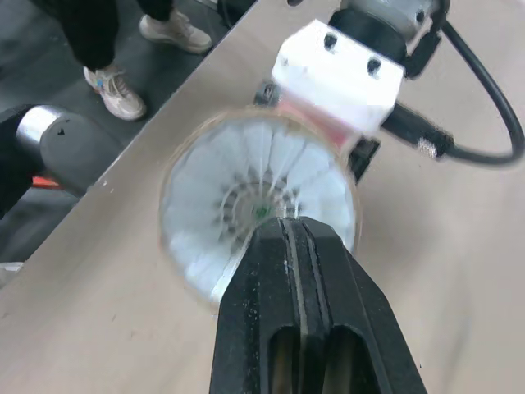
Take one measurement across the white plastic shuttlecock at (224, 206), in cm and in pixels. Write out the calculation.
Actual size ≈ 6.6 cm
Endpoints: (161, 231), (339, 163)
Apparent size = sqrt((339 - 161)^2 + (231 - 163)^2) = 191 px
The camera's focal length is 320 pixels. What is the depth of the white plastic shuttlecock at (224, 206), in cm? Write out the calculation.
Distance from the camera = focal length * actual size / apparent size = 320 * 6.6 / 191 = 11.1 cm
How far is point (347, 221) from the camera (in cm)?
11.4
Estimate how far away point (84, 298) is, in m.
0.202
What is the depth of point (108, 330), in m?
0.198
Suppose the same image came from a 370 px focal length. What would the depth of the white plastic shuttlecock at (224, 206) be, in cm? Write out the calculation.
Distance from the camera = focal length * actual size / apparent size = 370 * 6.6 / 191 = 12.8 cm
